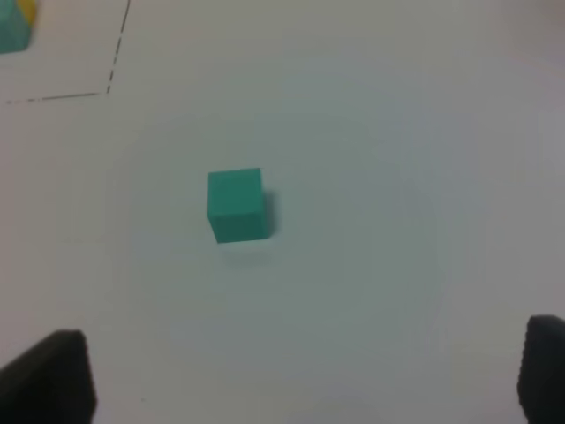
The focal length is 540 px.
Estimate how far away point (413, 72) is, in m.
0.510
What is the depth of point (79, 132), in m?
0.496
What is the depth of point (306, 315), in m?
0.375
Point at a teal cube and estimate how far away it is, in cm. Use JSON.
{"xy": [236, 202], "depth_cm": 39.0}
